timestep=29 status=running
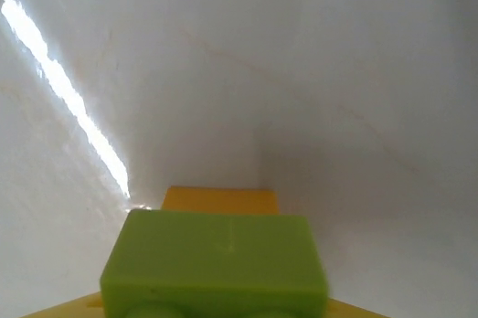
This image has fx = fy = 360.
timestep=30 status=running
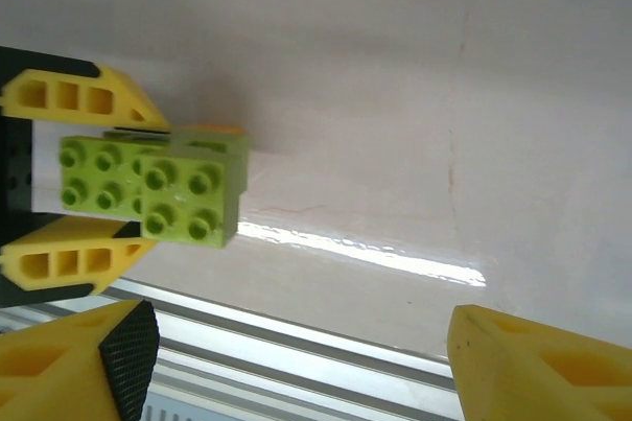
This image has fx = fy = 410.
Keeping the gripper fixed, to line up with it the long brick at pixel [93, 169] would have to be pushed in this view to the right.
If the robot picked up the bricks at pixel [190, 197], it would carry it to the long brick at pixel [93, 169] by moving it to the left in the frame.
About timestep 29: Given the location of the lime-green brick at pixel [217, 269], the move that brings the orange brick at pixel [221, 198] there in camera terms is 0.003 m to the left, 0.008 m down and 0.044 m back.
